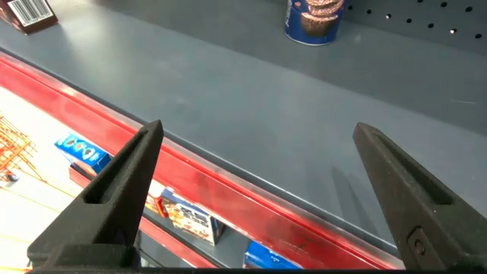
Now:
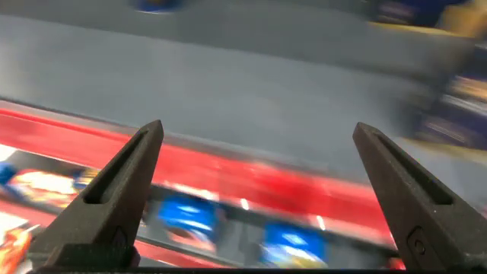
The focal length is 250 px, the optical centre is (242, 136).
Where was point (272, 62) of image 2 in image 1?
out of view
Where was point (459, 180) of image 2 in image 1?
out of view
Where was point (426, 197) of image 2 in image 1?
on the gripper
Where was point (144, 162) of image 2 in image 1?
on the gripper
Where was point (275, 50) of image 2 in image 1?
out of view
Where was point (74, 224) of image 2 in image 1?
on the gripper
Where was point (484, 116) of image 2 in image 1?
out of view
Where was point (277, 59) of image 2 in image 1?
out of view
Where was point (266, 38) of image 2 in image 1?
out of view
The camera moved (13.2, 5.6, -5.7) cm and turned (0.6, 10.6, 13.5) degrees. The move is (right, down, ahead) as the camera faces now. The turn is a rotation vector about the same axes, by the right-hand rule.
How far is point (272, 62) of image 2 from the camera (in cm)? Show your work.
In image 1: out of view, so can't triangulate
Depth by eye ≈ 23.3 cm
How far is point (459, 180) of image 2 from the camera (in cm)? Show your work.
In image 1: out of view, so can't triangulate
Depth by eye ≈ 15.6 cm
